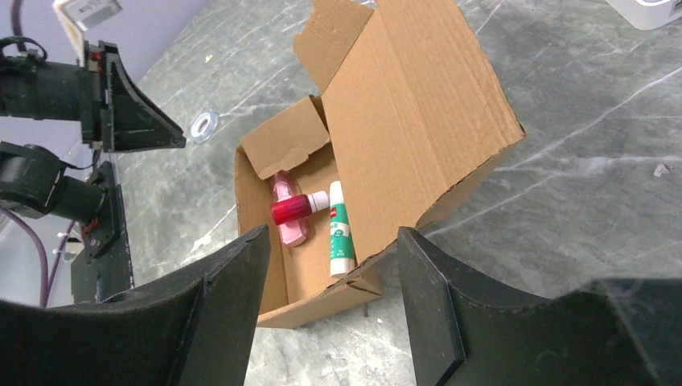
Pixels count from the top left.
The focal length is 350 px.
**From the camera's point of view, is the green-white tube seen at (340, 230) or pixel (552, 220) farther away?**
the green-white tube seen at (340, 230)

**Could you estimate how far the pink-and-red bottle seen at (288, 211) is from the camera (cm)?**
31 centimeters

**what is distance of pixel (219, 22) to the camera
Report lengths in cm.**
63 centimeters

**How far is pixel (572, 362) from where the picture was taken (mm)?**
40 millimeters

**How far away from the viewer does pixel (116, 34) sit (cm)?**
67 centimeters

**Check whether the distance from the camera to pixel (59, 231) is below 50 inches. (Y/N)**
Y

